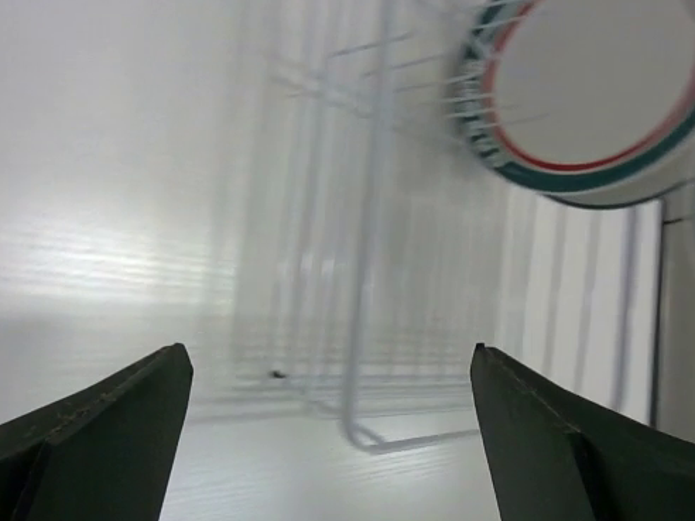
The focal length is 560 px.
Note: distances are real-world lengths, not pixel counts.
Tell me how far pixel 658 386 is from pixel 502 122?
28.95 inches

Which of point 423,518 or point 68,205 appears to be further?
point 423,518

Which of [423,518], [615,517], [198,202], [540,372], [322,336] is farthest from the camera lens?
[540,372]

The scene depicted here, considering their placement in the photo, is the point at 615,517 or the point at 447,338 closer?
the point at 615,517

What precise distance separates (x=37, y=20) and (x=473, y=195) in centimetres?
35.1

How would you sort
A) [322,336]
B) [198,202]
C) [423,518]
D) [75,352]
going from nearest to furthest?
1. [75,352]
2. [198,202]
3. [322,336]
4. [423,518]

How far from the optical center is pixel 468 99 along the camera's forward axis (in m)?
0.483

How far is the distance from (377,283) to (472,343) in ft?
0.434

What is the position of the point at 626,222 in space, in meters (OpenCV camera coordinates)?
(0.364, -0.050, 0.718)

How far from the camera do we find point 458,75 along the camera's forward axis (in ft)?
1.592

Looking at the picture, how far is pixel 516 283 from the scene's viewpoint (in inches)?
21.36

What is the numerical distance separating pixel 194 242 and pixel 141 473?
22.4 centimetres

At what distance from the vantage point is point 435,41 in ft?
1.525

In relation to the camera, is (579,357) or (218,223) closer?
(218,223)

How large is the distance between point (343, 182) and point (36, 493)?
33.8 centimetres

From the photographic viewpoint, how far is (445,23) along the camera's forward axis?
47.3 centimetres

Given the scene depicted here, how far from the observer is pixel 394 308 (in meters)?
0.431

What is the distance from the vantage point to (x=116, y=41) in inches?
11.44

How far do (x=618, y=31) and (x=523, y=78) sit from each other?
0.249ft

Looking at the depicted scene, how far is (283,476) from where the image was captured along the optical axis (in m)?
0.361

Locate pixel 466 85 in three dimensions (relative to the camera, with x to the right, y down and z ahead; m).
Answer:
(0.104, -0.152, 0.488)

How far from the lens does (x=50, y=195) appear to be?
0.895 feet

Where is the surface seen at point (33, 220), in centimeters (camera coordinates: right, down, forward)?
(-15.1, -1.9, 26.7)
